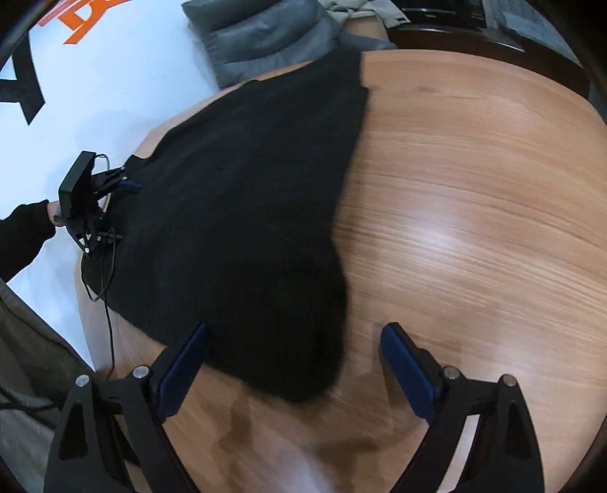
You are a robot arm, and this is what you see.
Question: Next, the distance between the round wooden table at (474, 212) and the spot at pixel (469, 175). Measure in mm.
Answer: Estimated: 36 millimetres.

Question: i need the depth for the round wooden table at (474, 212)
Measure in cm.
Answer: 12.6 centimetres or so.

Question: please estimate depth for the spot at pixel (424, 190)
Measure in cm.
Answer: 14.8 centimetres or so.

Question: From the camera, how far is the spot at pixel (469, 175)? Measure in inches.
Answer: 5.3 inches from the camera.

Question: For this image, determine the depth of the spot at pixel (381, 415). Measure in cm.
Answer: It's about 10.9 centimetres away.

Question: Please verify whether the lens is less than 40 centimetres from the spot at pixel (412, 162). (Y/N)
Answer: Y.

